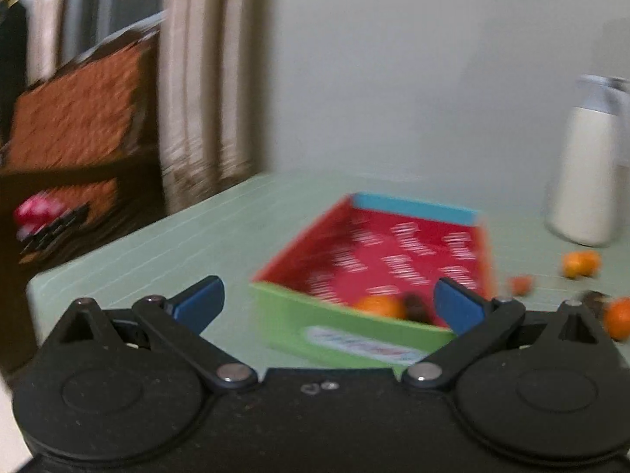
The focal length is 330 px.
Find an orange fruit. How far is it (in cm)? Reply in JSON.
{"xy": [378, 305], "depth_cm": 23.2}
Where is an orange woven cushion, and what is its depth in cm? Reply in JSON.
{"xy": [74, 120], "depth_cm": 79.3}
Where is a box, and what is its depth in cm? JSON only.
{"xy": [376, 244], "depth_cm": 39.9}
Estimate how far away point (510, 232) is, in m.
0.45
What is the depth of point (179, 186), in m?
0.67
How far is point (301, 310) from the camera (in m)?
0.20
